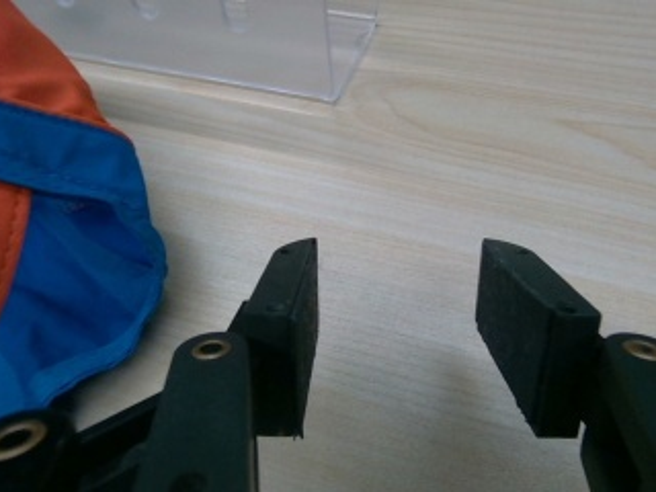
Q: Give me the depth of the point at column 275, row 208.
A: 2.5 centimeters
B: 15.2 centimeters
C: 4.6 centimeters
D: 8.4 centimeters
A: B
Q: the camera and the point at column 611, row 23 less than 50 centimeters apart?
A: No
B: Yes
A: B
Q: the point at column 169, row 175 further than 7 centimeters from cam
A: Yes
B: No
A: A
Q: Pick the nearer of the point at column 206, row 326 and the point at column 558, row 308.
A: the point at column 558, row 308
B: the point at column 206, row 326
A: A
